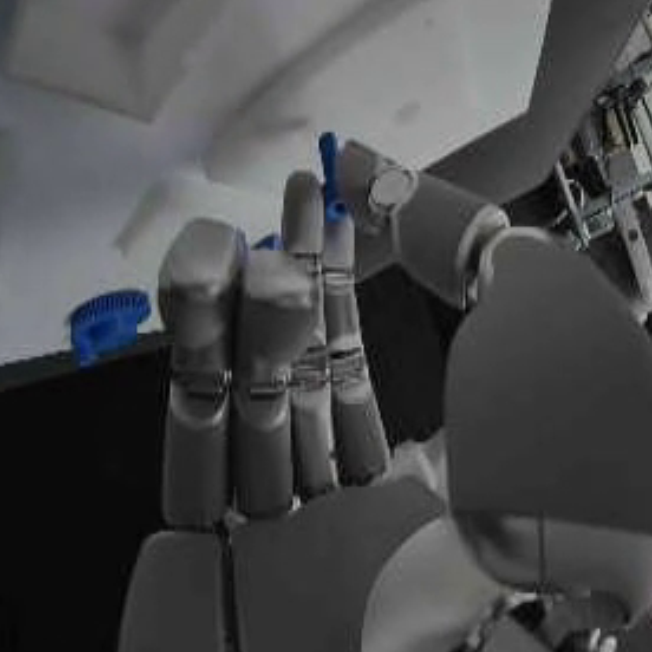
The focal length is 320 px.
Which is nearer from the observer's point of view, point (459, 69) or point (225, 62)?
point (225, 62)

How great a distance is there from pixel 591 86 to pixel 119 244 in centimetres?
36.3

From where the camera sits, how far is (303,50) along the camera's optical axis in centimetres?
9.3

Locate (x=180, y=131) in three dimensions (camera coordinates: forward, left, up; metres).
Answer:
(0.108, 0.058, 0.057)

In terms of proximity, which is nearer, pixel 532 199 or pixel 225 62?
pixel 225 62

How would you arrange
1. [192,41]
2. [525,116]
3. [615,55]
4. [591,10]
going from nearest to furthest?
[192,41] → [591,10] → [615,55] → [525,116]

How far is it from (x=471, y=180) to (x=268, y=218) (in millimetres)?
251

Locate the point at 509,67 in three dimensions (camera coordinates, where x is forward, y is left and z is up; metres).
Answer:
(0.133, -0.098, 0.117)

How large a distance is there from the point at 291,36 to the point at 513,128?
0.234 m

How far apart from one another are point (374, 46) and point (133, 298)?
0.206 metres

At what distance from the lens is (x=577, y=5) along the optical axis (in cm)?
9.3

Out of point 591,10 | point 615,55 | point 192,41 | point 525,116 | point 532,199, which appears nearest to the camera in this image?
point 192,41

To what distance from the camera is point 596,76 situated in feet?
0.527

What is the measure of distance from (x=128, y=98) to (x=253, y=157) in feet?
0.209

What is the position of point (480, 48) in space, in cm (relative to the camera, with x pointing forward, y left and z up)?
(11.5, -6.9, 10.6)

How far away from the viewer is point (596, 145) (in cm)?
91.8

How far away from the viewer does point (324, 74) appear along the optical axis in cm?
10.2

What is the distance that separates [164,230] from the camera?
0.165m

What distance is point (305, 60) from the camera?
0.317 feet

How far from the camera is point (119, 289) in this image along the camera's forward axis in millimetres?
204

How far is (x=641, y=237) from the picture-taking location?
0.754 m

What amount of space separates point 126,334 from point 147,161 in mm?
149

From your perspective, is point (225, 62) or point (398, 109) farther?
point (398, 109)
